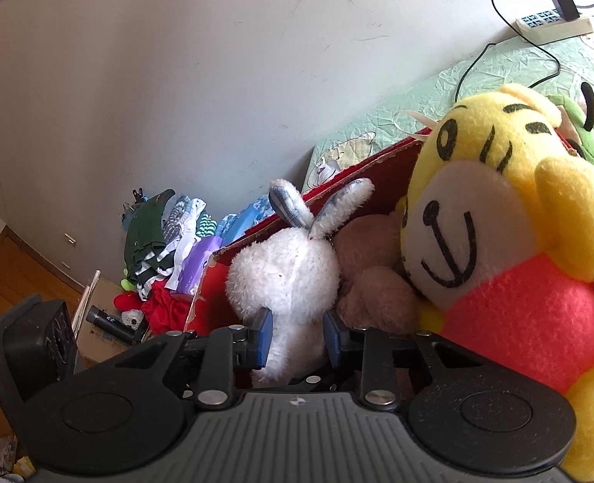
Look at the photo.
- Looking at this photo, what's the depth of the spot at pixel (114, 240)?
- Approximately 118.6 cm.
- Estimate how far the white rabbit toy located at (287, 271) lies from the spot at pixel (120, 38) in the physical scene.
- About 72.8 cm apart.
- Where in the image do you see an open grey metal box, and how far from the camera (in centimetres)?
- I can't answer that: there isn't an open grey metal box in the photo.
